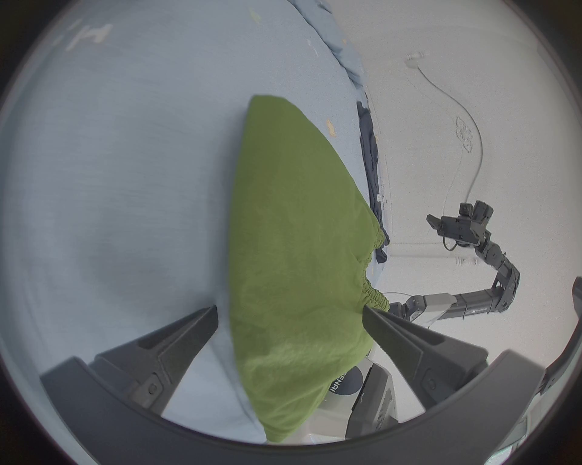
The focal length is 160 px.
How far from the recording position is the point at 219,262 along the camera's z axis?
0.299ft

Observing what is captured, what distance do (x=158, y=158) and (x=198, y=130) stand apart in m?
0.032

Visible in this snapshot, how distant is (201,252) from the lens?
8.3cm

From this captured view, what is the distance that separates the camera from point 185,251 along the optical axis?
0.075m

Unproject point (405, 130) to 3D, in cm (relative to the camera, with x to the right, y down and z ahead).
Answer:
(67.4, -60.7, 69.4)

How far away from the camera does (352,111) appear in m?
0.407

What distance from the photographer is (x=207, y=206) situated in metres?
0.086

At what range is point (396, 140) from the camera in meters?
0.741

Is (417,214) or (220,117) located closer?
(220,117)

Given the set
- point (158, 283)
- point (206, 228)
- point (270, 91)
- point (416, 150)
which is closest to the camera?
point (158, 283)

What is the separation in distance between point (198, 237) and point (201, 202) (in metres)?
0.020

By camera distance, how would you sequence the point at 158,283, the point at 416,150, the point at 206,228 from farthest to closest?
1. the point at 416,150
2. the point at 206,228
3. the point at 158,283

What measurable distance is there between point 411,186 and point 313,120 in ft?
2.749

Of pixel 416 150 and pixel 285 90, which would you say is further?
pixel 416 150

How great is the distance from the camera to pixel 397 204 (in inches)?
30.90

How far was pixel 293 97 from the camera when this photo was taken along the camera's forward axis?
15.9cm

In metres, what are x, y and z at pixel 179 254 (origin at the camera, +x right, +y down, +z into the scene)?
(-0.059, 0.012, 0.072)

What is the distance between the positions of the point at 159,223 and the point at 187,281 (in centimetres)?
3.4

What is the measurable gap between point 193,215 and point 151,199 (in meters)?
0.025

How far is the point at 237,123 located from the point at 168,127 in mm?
53

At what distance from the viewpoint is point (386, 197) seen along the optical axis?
822 millimetres

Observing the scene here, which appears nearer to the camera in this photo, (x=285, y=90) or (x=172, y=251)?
(x=172, y=251)

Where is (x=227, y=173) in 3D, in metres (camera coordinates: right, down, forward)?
(-0.042, -0.040, 0.096)
